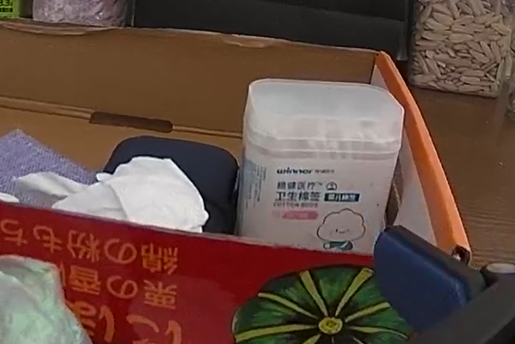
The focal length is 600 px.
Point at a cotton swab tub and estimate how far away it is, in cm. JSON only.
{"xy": [315, 163], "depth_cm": 23.5}
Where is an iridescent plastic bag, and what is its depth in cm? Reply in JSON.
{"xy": [21, 320], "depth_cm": 15.2}
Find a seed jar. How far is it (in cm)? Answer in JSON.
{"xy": [462, 30], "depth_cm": 49.8}
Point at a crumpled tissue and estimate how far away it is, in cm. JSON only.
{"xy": [137, 191], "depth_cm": 21.6}
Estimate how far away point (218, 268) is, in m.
0.17
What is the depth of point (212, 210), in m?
0.27
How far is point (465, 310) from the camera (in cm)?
7.3
